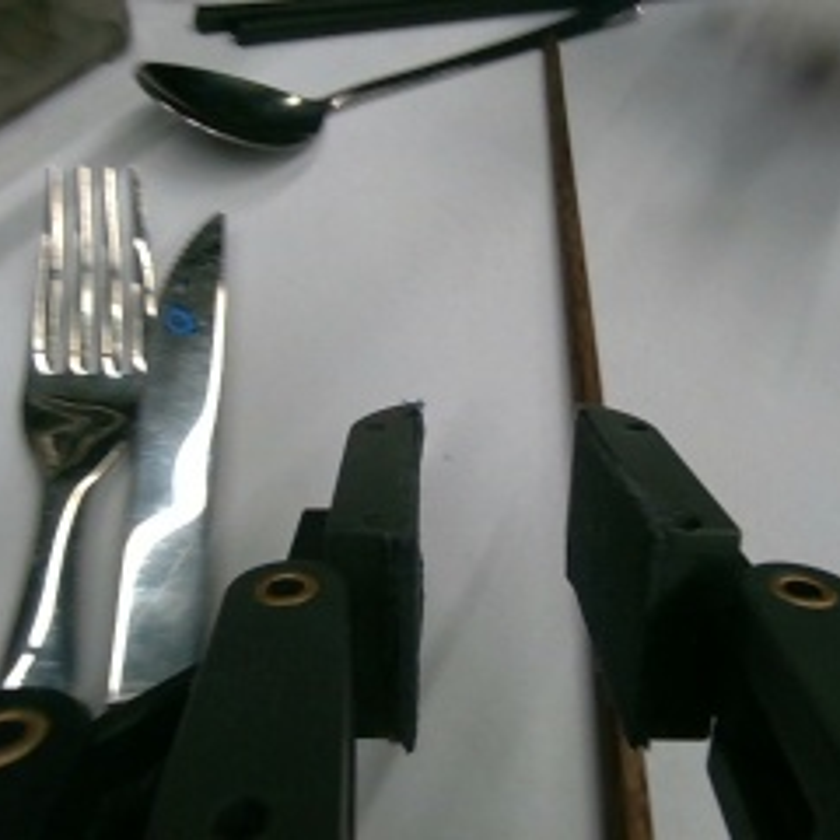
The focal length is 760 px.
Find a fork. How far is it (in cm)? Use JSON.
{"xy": [99, 278], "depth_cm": 16.2}
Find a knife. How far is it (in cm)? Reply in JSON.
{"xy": [166, 554], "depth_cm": 13.2}
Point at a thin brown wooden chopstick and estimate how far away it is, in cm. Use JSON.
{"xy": [624, 768], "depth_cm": 12.9}
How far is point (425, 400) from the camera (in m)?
0.165
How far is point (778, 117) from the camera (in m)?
0.248
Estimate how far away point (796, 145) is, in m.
0.241
